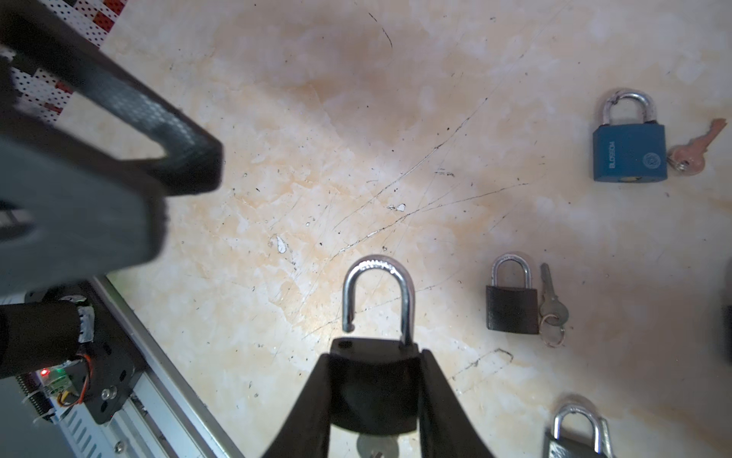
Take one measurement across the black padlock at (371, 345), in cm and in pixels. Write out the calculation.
True size ≈ 3.0 cm
Endpoints: (332, 345), (416, 345)
Apparent size = 416 - 332 = 84 px
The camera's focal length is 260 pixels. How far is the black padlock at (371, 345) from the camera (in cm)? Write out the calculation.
Depth = focal length * true size / apparent size = 260 * 3.0 / 84 = 9.3 cm
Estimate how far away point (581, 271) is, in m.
0.179
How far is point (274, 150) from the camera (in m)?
0.263
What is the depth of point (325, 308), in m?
0.224
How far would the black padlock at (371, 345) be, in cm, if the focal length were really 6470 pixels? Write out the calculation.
Depth = focal length * true size / apparent size = 6470 * 3.0 / 84 = 231.1 cm
